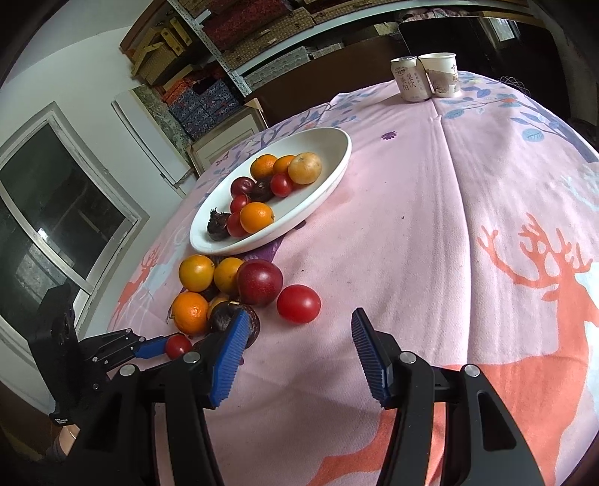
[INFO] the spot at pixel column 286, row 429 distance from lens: 0.113 meters.
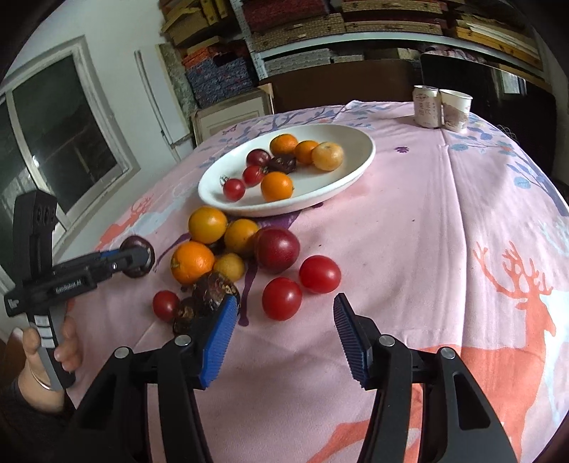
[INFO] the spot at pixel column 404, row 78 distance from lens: 0.760 meters.
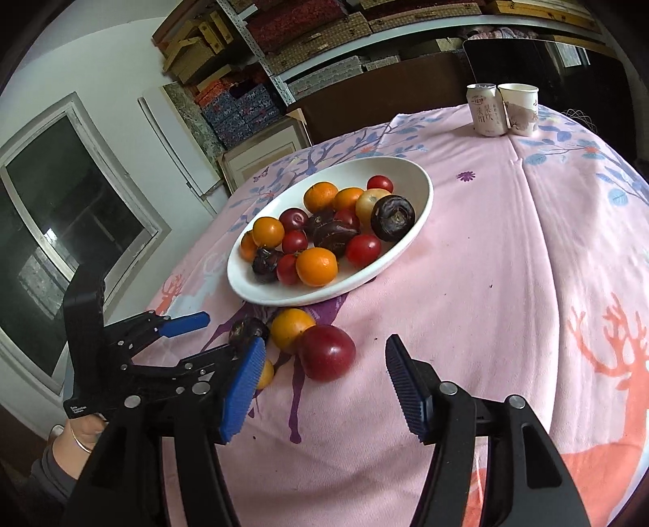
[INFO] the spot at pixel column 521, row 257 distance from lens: 0.157 meters.
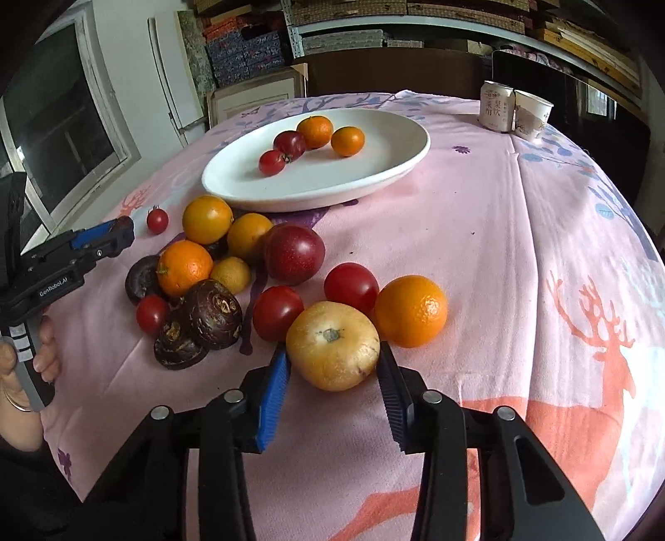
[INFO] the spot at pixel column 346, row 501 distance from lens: 0.082 meters.
